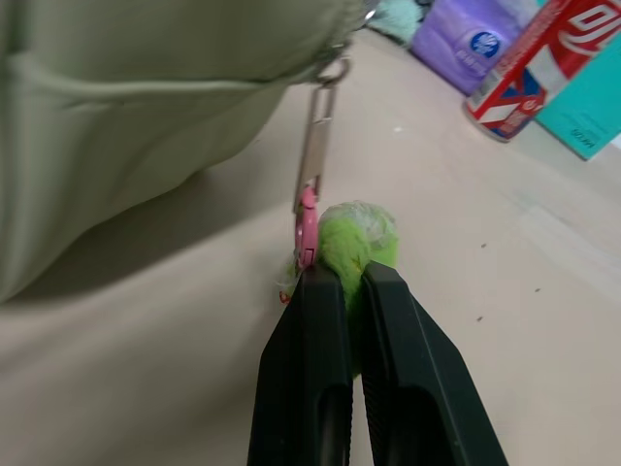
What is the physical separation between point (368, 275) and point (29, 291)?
0.09 m

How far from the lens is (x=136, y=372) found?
99 millimetres

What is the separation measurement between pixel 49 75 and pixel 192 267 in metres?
0.08

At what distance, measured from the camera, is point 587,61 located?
28.4cm

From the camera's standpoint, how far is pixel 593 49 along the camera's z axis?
0.28 meters

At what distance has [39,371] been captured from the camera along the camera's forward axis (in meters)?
0.09

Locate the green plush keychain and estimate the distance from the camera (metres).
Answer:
[357,237], 0.090 metres

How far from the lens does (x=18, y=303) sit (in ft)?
0.32

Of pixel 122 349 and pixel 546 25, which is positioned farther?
pixel 546 25

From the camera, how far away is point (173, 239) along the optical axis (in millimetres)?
131

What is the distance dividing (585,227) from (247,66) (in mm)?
324

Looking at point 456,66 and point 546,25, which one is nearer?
point 546,25

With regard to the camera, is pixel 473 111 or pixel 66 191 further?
pixel 473 111

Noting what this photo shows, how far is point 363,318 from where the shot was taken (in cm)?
8.0

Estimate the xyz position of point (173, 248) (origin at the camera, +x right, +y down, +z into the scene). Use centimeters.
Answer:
(-4.4, 0.5, 12.8)

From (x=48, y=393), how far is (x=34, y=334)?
0.02 meters

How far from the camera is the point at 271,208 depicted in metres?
0.16

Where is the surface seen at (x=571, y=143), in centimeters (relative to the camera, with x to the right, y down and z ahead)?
(29.8, -9.9, 41.9)
